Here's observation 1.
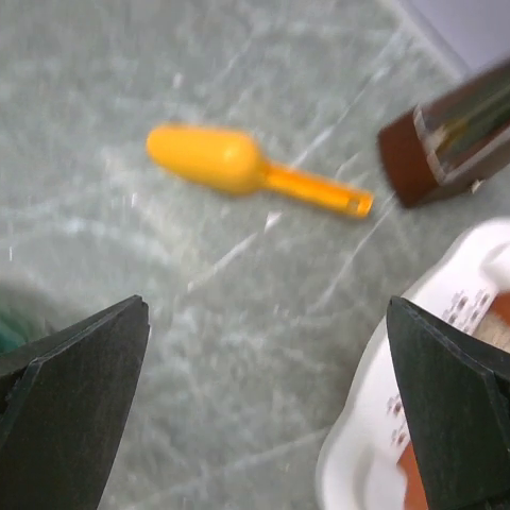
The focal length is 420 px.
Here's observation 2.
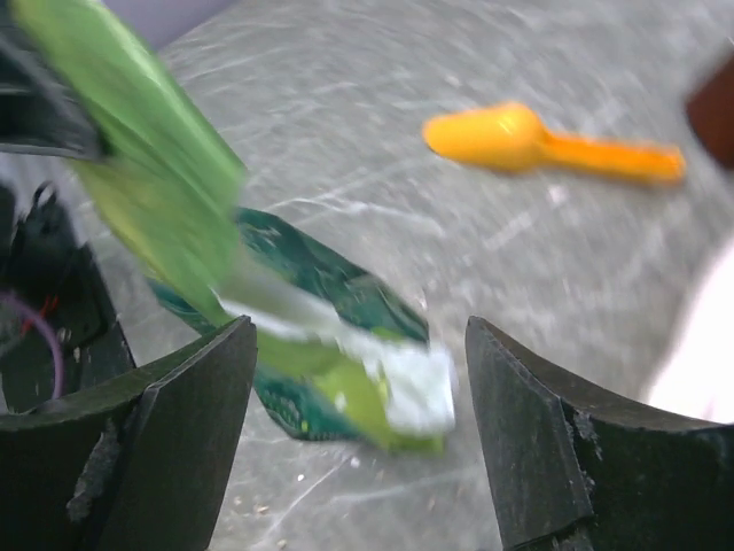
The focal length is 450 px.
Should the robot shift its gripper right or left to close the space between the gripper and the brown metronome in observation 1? right
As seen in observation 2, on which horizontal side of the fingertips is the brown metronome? right
